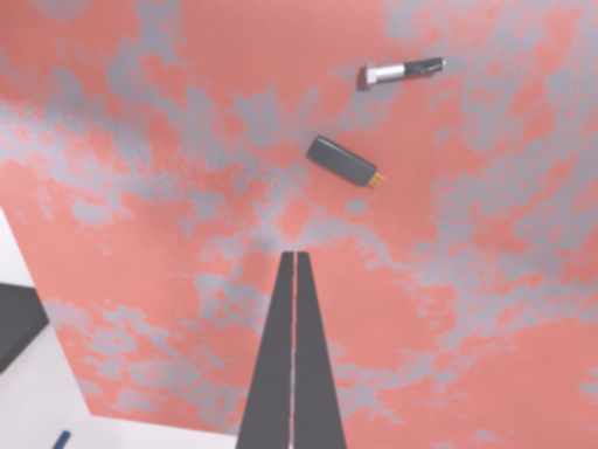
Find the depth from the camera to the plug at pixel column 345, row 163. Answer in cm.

approximately 16.4 centimeters

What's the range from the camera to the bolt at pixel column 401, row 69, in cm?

approximately 13.8 centimeters

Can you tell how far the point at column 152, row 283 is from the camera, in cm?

approximately 23.0 centimeters

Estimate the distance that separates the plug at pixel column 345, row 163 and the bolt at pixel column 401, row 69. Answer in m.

approximately 0.049 meters

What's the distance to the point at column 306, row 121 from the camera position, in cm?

approximately 16.0 centimeters

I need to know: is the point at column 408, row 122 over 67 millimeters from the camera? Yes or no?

yes

